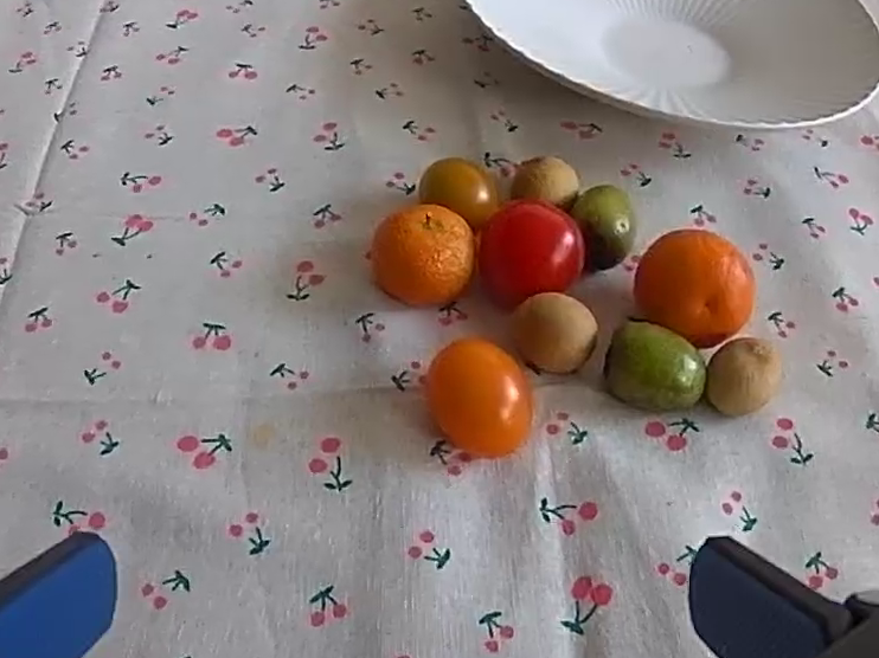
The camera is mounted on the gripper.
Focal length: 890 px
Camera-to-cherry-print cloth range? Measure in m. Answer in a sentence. The cherry-print cloth has a depth from the camera of 0.332m.
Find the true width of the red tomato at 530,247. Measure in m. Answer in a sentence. The width of the red tomato at 530,247 is 0.039m.
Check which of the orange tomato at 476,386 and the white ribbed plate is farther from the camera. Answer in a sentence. Of the orange tomato at 476,386 and the white ribbed plate, the one with the larger depth is the white ribbed plate.
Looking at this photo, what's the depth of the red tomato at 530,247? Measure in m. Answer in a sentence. Relative to the camera, the red tomato at 530,247 sits at a depth of 0.306m.
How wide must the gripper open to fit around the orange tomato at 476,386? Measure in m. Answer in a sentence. For the orange tomato at 476,386, the width is 0.038m.
